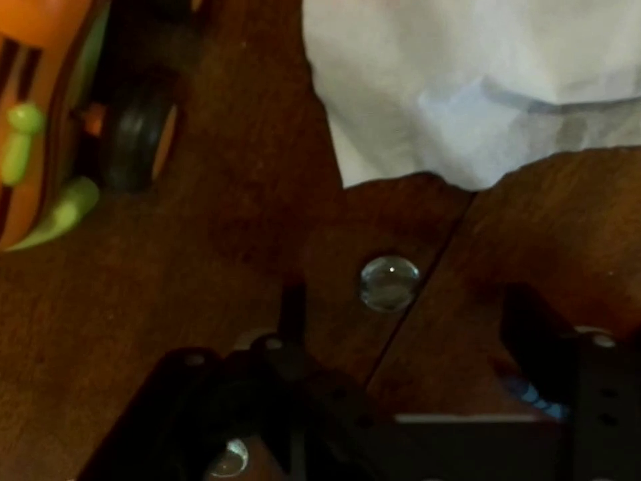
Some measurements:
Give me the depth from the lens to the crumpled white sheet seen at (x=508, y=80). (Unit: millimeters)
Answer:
around 126 millimeters
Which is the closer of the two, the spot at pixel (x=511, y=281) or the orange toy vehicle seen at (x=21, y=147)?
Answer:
the orange toy vehicle seen at (x=21, y=147)
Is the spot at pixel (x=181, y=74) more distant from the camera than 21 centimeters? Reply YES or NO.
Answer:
NO
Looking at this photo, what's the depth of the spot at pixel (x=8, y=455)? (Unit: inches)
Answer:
around 7.3 inches
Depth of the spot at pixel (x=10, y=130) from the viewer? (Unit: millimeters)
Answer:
around 92 millimeters
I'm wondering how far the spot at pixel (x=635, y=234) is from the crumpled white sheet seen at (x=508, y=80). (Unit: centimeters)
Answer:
around 8.4 centimeters
